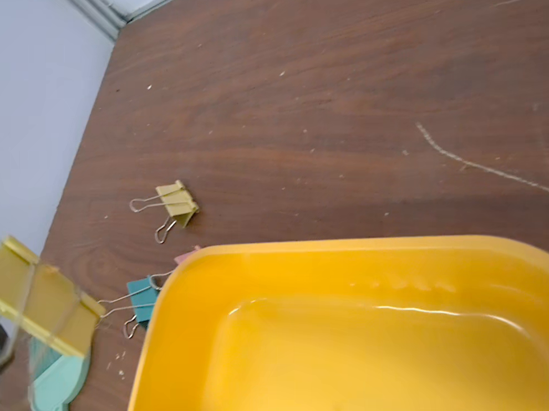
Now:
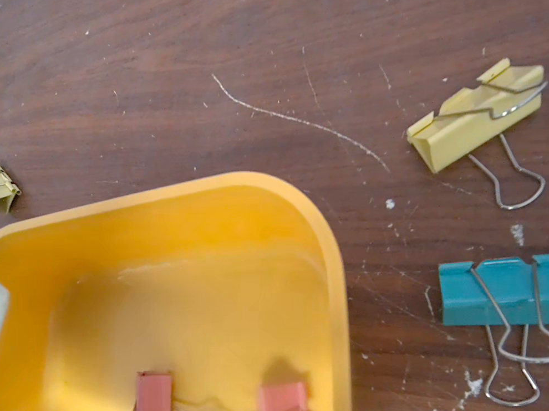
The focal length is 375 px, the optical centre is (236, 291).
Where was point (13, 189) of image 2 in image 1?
[193, 207]
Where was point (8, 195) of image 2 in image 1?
[188, 212]
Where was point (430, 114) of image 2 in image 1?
out of view
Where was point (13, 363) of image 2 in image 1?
[183, 366]
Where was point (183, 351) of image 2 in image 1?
[354, 396]
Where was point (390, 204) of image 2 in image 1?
out of view
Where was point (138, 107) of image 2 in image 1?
[328, 146]
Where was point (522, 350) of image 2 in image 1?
out of view
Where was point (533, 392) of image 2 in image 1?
out of view
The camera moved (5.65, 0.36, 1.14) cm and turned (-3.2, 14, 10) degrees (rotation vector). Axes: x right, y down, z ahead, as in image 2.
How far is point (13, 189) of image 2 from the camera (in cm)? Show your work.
Same point in image 1: (193, 207)
Lens distortion: small, but non-square pixels can throw off triangulation
Estimated depth ≈ 34.4 cm
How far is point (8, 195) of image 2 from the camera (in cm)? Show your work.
Same point in image 1: (188, 212)
Lens distortion: small, but non-square pixels can throw off triangulation
Estimated depth ≈ 34.4 cm
